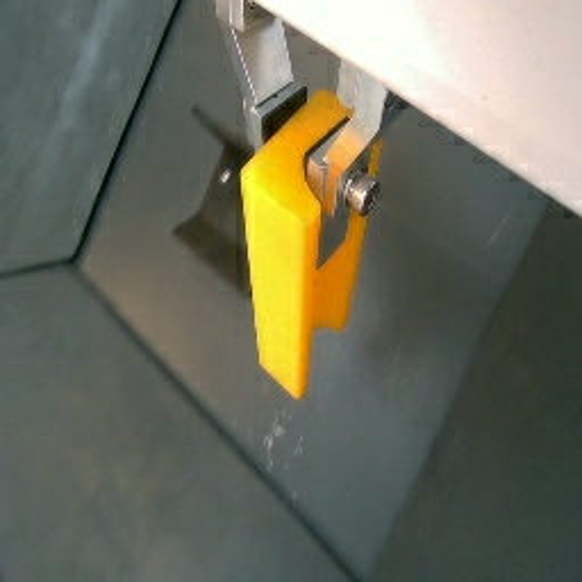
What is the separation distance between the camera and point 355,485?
347mm

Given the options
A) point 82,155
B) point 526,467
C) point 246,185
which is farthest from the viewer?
point 82,155

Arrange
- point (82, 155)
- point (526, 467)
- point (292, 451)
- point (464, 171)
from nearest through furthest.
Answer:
point (526, 467) → point (464, 171) → point (292, 451) → point (82, 155)

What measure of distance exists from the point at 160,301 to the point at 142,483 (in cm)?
17.0

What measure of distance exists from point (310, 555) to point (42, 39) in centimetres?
56.7

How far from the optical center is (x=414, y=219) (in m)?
0.352

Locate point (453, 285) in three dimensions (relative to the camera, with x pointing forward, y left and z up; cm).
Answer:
(33.3, -16.0, 0.4)

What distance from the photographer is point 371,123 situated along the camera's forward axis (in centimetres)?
10.9

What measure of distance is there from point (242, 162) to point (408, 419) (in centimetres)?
28.1

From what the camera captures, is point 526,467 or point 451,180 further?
point 451,180

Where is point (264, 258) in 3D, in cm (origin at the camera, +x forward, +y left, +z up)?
(13.8, 0.8, 1.0)

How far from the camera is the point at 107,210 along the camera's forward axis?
0.510m

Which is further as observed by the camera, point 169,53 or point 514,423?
point 169,53

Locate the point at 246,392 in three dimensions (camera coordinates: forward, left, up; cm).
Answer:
(40.0, 4.2, -8.6)

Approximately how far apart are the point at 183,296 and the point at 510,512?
14.39 inches

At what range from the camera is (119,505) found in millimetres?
347

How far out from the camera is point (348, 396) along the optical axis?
1.175 ft

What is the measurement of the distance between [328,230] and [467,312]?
0.825 feet

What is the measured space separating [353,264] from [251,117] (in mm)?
71

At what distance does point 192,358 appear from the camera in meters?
0.432

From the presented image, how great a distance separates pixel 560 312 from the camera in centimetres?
26.3

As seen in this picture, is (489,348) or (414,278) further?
(414,278)

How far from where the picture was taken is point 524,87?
0.063 metres
